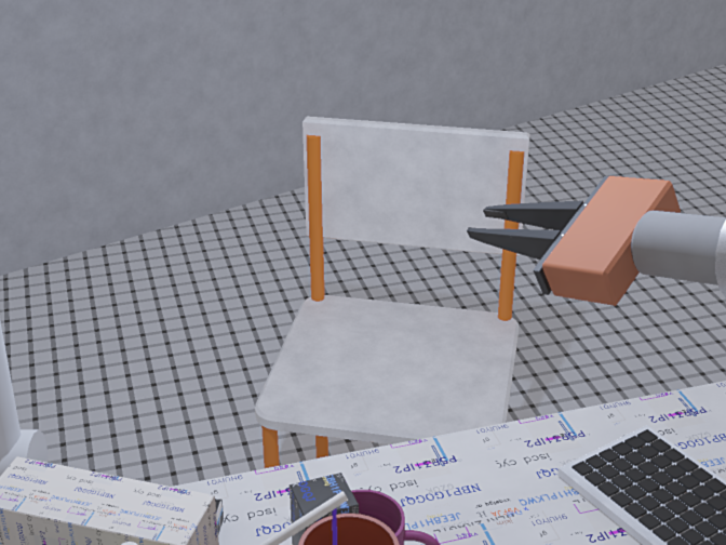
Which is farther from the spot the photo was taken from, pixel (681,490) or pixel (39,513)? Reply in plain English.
Comparing pixel (39,513) and pixel (681,490), the more distant object is pixel (681,490).
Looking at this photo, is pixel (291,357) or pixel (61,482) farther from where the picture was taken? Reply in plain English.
Of pixel (291,357) and pixel (61,482), the more distant from the viewpoint is pixel (291,357).
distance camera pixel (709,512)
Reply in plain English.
The distance between the lens and pixel (709,512) is 110.9 centimeters.
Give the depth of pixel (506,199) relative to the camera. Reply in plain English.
From where the picture was taken, pixel (506,199) is about 207.5 centimeters away.
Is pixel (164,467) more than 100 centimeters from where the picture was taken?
yes
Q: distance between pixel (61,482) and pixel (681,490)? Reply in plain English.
Going straight from pixel (61,482) to pixel (681,490) covers 62.4 centimeters.
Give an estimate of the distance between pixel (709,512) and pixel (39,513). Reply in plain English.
Between pixel (709,512) and pixel (39,513), the distance is 65.0 centimeters.
